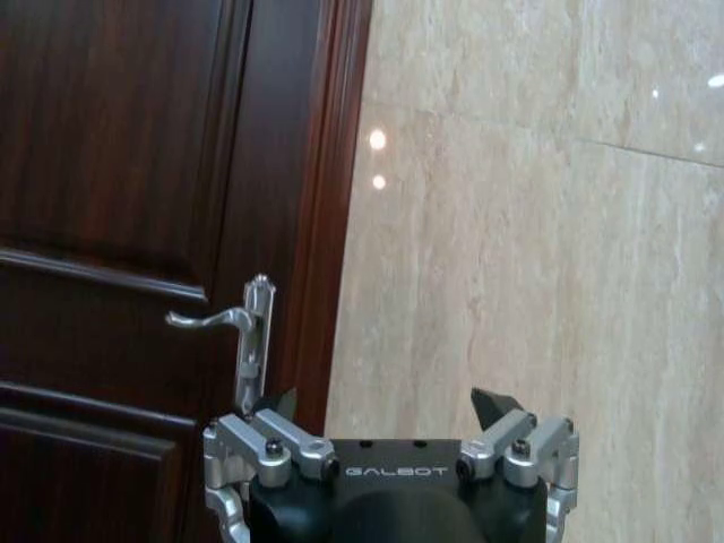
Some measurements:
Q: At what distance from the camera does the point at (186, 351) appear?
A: 20.1 inches
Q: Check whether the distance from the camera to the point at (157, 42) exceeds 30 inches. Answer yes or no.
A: no
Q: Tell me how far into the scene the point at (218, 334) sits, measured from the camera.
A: 20.1 inches
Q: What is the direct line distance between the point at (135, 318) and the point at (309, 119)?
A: 13.0 inches
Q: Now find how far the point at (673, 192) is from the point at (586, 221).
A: 4.1 inches
